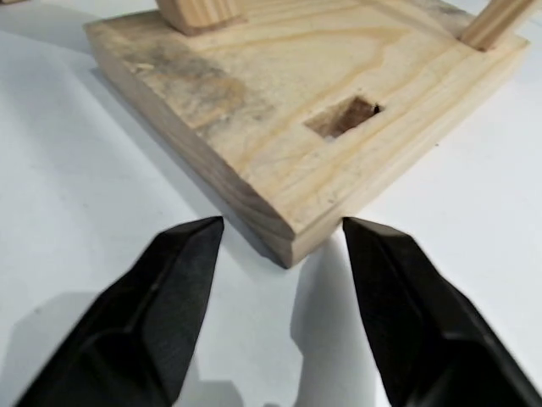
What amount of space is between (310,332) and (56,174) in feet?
0.428

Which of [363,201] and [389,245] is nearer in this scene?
[389,245]

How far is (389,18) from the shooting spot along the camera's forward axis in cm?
17.3

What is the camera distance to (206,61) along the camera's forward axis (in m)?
0.126

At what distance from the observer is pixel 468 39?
0.156 metres

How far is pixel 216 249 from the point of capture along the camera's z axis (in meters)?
0.087

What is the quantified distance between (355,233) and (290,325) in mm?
40

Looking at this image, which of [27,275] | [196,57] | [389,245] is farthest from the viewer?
[196,57]

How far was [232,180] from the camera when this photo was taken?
3.81 inches

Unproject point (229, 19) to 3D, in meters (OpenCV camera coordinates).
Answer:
(-0.026, -0.111, 0.146)

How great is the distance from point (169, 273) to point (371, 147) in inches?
3.29

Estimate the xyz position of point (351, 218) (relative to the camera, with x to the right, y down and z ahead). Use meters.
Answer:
(0.027, 0.001, 0.090)

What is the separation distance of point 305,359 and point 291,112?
9.4 centimetres

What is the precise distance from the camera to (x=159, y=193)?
4.63 inches

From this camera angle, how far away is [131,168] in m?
0.124

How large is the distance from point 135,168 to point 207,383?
3.88 inches

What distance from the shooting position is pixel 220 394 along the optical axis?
79 millimetres

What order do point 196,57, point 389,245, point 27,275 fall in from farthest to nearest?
point 196,57 → point 27,275 → point 389,245

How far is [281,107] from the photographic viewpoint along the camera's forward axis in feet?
0.357

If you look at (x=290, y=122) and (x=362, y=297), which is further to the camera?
(x=290, y=122)

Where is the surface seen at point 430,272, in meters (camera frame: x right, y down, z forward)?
(0.037, 0.013, 0.060)

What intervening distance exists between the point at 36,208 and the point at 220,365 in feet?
0.328
